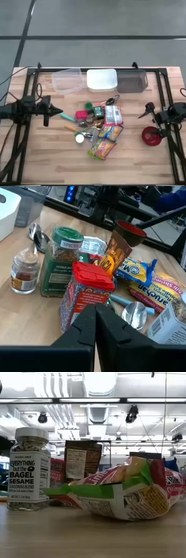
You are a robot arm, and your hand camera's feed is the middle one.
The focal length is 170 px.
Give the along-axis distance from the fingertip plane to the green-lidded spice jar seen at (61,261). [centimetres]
12.8cm more.
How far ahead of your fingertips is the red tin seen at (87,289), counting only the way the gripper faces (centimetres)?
Looks like 7.1cm.
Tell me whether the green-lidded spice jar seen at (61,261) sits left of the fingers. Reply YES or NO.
YES
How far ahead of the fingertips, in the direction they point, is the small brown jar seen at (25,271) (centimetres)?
12.7cm more.
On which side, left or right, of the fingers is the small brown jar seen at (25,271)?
My answer: left.
